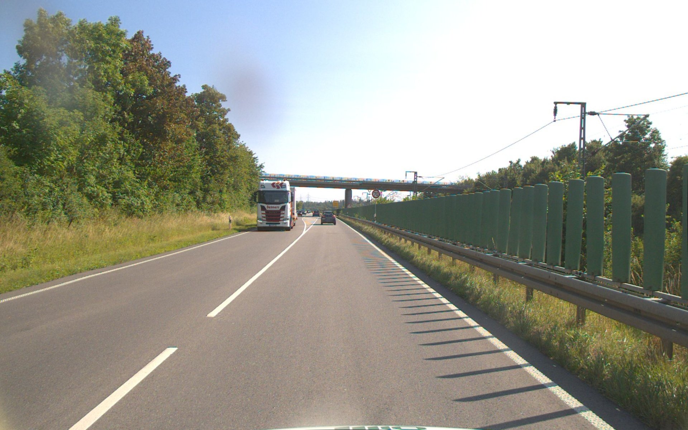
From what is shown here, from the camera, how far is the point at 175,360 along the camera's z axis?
592cm

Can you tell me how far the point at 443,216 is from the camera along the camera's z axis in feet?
56.6

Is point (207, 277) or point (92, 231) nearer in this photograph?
point (207, 277)

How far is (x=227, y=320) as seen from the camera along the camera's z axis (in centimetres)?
813

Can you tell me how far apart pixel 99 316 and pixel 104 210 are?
68.3ft

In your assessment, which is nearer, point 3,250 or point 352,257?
point 3,250

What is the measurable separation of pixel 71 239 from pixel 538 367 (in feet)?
55.6

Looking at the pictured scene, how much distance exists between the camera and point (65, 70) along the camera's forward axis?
2648cm

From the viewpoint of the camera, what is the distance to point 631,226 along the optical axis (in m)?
6.64

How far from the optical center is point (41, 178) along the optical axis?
2050cm

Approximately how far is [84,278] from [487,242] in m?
8.99

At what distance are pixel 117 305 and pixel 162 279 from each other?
134 inches

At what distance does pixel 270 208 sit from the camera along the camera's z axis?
4391 centimetres

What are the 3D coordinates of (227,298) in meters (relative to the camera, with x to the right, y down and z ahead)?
(-2.11, 1.43, 10.02)

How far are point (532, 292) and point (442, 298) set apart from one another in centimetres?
153

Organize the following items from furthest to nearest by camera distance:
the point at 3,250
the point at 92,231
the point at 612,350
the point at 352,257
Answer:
the point at 92,231 → the point at 352,257 → the point at 3,250 → the point at 612,350

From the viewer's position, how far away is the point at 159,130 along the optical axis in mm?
32970

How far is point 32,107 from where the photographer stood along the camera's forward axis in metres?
20.5

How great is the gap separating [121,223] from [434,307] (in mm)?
20858

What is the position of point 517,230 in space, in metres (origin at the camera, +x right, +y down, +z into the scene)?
(3.07, 0.34, 10.62)

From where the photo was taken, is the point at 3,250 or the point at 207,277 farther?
the point at 3,250

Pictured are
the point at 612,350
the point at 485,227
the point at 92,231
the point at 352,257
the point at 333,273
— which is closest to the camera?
the point at 612,350

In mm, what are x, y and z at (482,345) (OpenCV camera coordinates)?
(1544, 1476, 6704)
